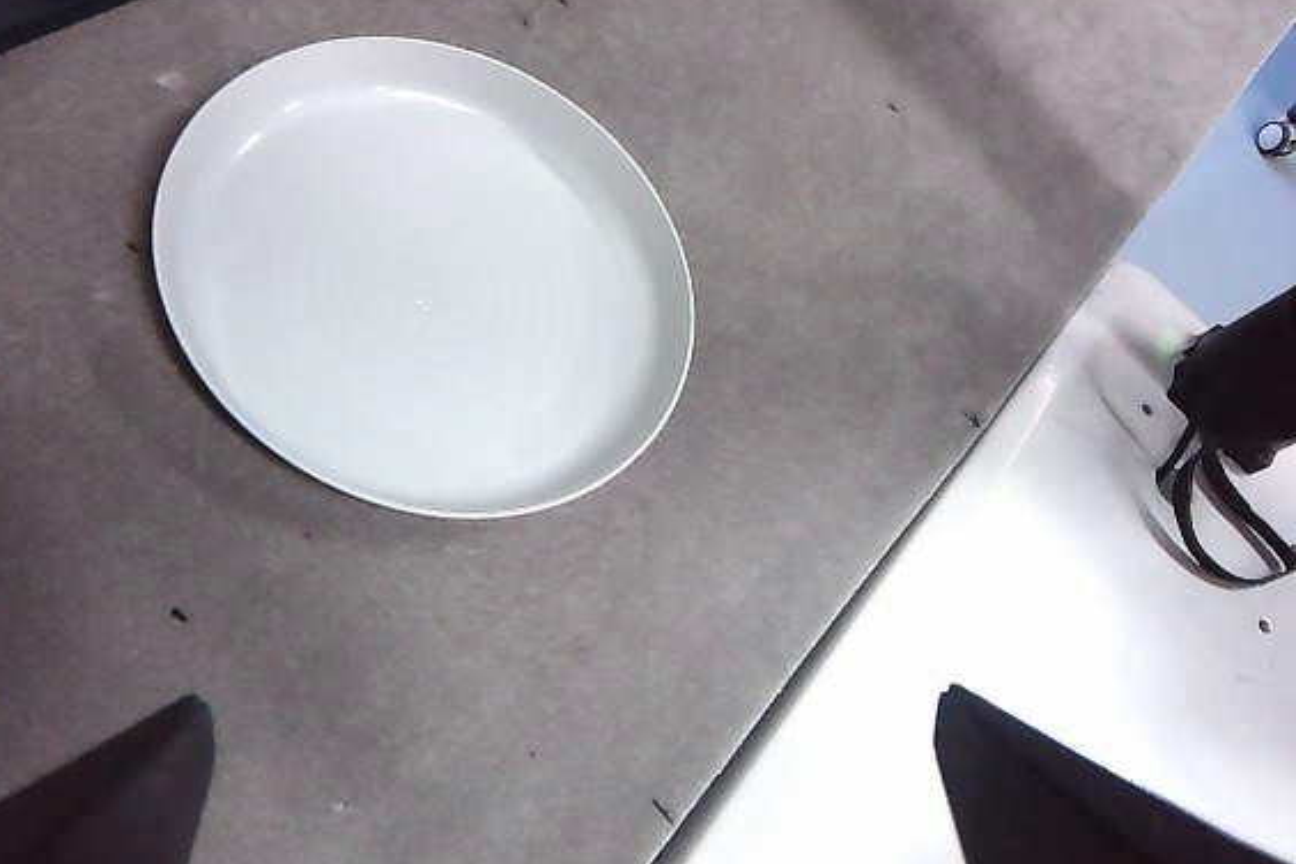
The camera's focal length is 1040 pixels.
width (the white plate) (centimetres): 18.7
the white plate distance to camera (centimetres): 36.9
